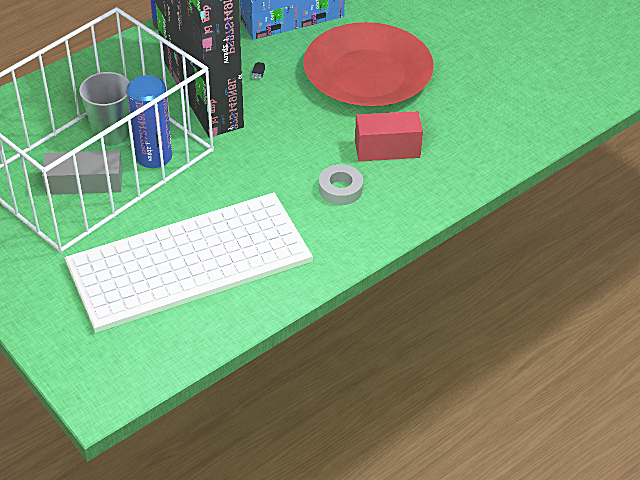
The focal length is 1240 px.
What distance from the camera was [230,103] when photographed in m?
1.78

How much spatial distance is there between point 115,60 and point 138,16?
1131mm

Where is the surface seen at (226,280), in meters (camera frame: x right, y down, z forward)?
(-0.121, 0.053, 1.612)

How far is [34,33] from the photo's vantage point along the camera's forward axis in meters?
2.97

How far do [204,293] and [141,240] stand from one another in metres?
0.12

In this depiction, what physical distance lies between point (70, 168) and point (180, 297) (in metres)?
0.27

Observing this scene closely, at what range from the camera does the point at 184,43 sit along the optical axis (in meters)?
1.78

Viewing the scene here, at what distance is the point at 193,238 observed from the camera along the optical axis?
5.437 ft

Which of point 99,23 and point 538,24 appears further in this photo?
point 99,23

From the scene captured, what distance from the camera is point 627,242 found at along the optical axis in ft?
8.34

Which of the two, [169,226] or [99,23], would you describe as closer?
[169,226]

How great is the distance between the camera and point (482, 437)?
2.22 meters

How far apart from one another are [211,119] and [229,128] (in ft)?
0.13

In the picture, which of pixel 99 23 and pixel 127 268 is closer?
pixel 127 268

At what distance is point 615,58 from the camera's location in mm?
1952

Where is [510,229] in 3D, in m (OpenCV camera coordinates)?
(0.393, -0.022, 2.562)

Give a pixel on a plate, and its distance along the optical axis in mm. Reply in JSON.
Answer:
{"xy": [368, 64], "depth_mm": 1927}

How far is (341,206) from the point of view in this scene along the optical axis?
1.73 m
